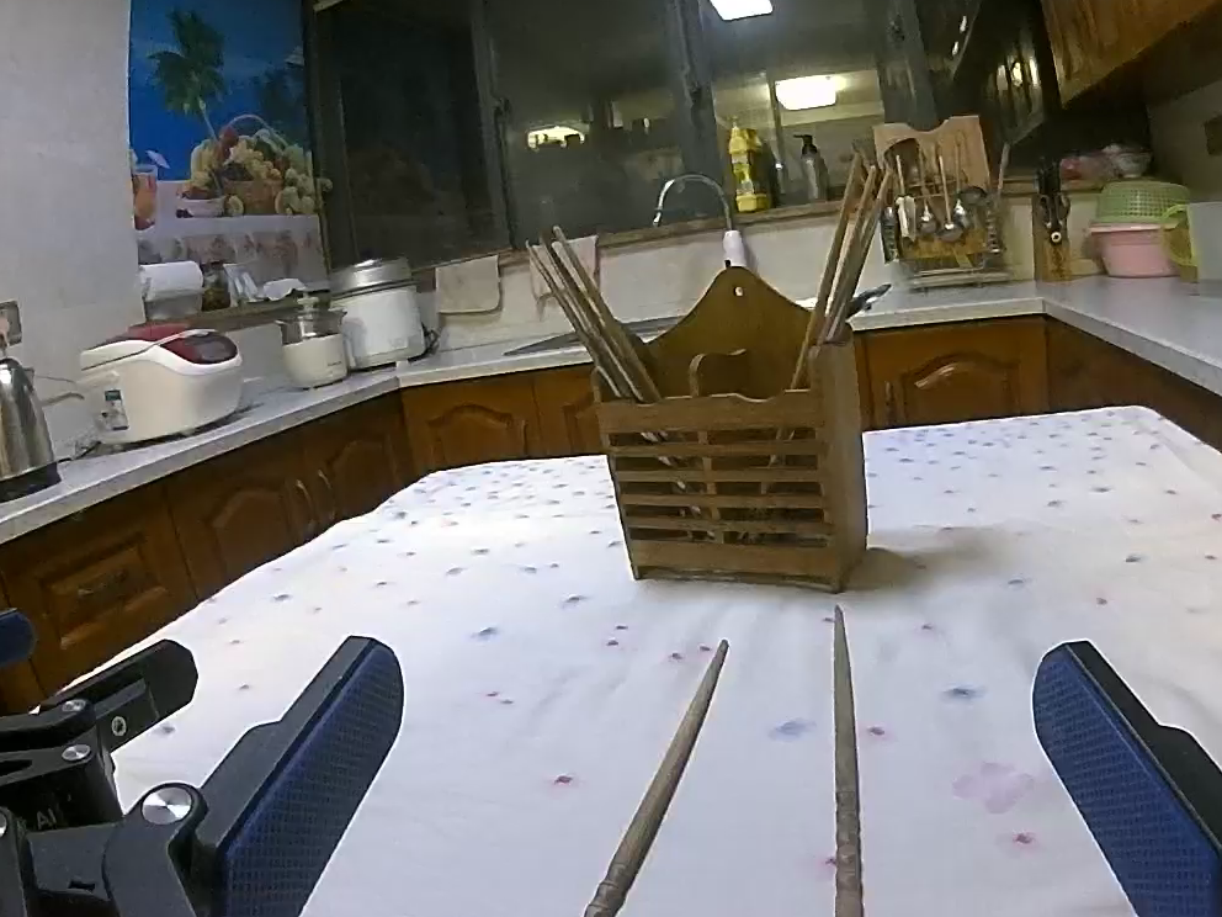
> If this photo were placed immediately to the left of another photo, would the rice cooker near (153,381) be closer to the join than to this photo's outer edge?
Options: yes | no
no
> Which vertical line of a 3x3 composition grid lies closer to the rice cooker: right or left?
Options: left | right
left
